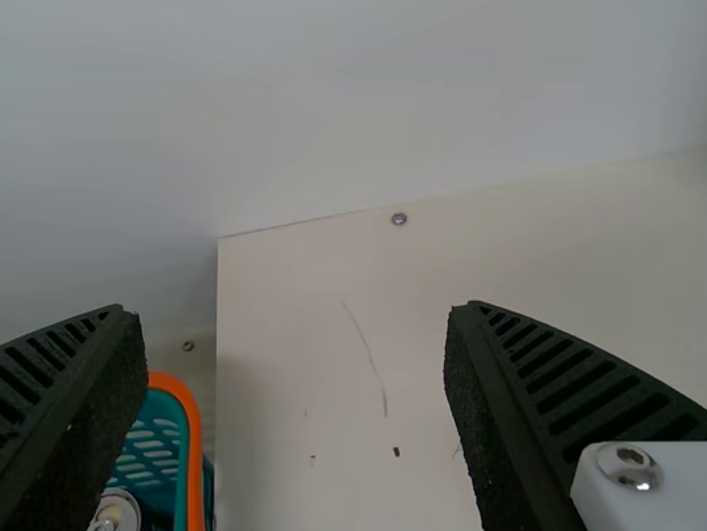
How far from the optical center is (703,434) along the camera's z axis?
79 millimetres

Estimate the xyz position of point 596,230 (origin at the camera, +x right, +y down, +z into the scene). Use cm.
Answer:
(20.0, -2.8, 43.7)

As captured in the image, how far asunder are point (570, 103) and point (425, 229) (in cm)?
15.2

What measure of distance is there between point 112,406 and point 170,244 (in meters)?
0.404

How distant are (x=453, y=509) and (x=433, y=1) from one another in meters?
0.327

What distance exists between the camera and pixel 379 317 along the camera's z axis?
414 millimetres

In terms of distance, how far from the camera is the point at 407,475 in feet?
1.123

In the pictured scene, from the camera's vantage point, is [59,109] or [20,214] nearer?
[59,109]

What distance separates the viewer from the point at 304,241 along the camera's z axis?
1.535 feet

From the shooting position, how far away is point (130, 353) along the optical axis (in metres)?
0.110

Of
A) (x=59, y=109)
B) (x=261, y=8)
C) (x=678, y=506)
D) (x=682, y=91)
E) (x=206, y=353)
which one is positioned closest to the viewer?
(x=678, y=506)

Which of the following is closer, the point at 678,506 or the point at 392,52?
the point at 678,506

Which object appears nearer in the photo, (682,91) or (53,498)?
(53,498)

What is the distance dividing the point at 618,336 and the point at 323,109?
273mm

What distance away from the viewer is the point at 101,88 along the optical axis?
35.5 cm

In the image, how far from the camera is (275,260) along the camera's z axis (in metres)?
0.460

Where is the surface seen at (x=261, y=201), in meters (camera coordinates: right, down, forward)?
(-0.082, -0.056, 0.455)

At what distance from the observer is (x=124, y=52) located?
33.8cm

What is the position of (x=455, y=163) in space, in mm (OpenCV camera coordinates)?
(87, -88, 452)

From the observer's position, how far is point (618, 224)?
438 mm

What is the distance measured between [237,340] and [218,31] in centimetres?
22.9

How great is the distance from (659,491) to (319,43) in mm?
345

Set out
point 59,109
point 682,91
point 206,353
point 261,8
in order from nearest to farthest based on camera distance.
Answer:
1. point 261,8
2. point 59,109
3. point 682,91
4. point 206,353
